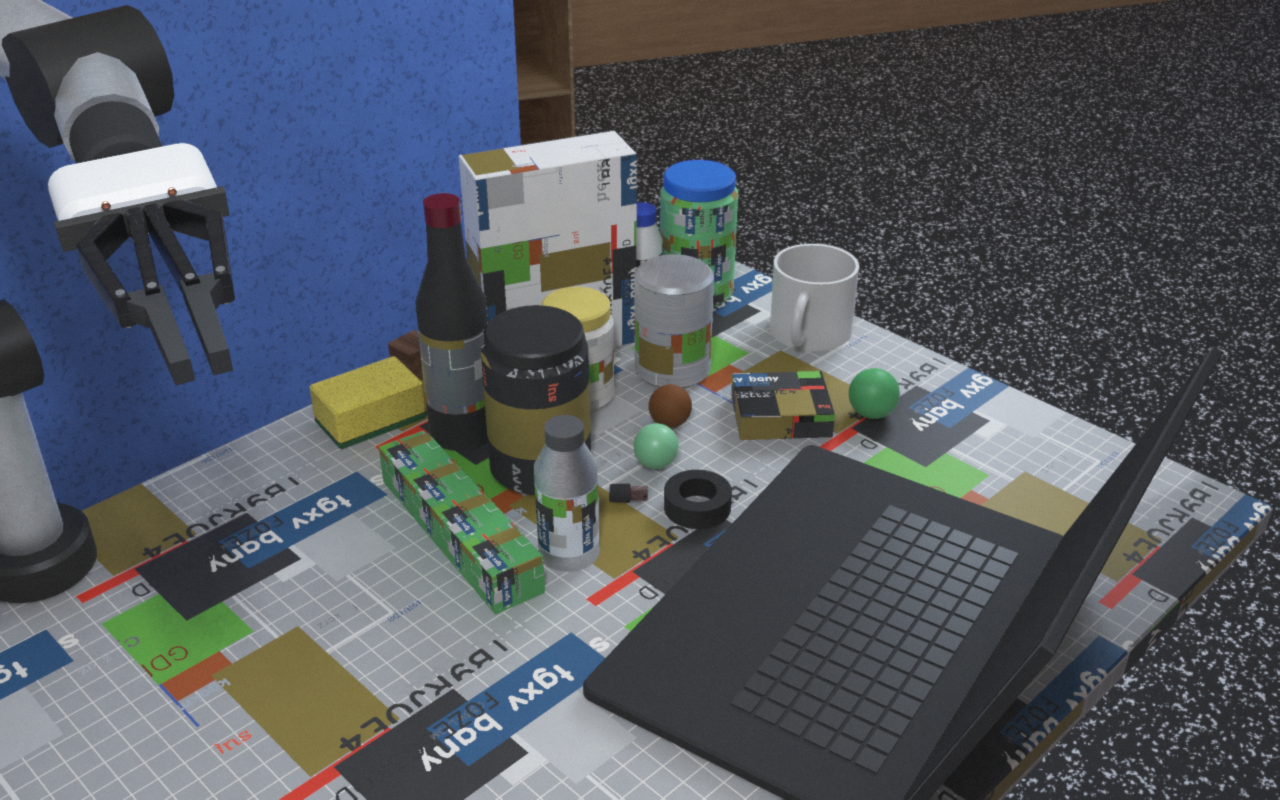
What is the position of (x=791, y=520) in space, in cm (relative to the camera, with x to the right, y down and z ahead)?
(12.4, 9.9, 109.5)

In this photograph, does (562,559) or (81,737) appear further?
(562,559)

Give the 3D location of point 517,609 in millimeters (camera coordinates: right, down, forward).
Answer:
(-94, 161, 1025)

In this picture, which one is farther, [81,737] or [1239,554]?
[1239,554]

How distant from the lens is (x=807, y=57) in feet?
14.209

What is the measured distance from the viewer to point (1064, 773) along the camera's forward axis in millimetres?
1911

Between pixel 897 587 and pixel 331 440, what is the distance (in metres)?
0.521

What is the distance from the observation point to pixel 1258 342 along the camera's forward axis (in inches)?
113.37

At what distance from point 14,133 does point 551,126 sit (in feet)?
6.166

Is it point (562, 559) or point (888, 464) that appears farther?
point (888, 464)

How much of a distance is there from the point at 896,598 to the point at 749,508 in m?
0.152

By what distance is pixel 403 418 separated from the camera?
122.0cm

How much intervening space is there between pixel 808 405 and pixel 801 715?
1.179 feet

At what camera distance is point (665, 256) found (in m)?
1.266

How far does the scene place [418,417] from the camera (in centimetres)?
123.0

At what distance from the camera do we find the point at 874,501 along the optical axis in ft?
3.659

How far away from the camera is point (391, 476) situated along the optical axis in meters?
1.130
